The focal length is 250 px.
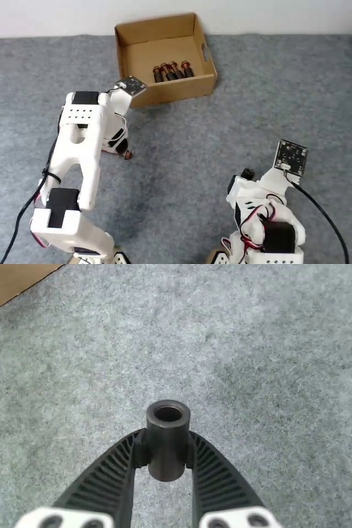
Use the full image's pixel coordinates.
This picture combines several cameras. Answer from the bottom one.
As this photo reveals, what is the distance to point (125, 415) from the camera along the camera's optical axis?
223 mm

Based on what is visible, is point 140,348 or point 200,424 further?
point 140,348

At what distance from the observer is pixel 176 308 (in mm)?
231

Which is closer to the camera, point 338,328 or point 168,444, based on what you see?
point 168,444

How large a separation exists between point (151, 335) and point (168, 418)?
0.422 feet

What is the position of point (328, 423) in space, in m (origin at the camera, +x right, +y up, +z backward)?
(0.111, -0.021, -0.188)

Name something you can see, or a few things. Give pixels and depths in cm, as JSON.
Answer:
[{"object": "sleeve", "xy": [168, 429], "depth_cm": 10.7}]

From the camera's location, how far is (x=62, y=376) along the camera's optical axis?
0.798ft

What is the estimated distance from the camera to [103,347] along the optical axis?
24.0cm

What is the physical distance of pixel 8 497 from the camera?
0.232 meters

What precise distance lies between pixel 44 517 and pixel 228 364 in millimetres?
173

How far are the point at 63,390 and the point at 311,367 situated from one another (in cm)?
22.2

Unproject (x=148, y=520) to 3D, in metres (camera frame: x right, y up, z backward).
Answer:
(-0.027, -0.101, -0.203)

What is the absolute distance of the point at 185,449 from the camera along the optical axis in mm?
119

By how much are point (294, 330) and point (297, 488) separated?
0.124 meters

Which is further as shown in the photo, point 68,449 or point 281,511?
point 68,449

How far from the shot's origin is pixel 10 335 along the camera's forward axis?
0.877 feet

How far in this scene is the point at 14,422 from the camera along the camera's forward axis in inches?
9.65
